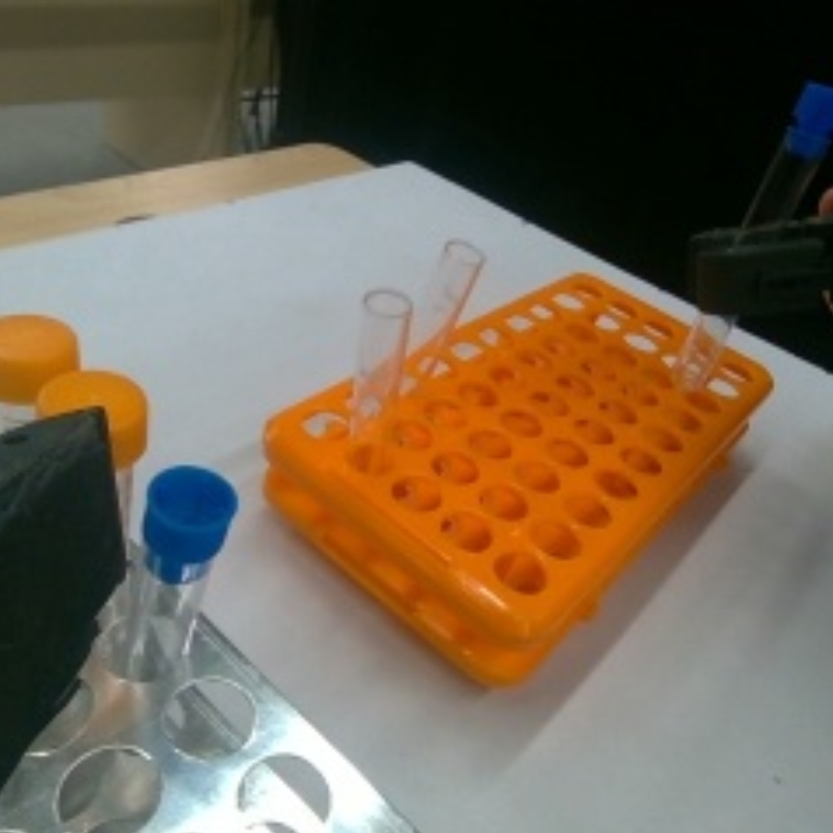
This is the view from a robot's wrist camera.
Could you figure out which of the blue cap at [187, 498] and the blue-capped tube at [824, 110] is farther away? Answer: The blue-capped tube
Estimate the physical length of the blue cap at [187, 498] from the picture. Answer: 2.2 cm
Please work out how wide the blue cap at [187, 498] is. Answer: 1.4 cm
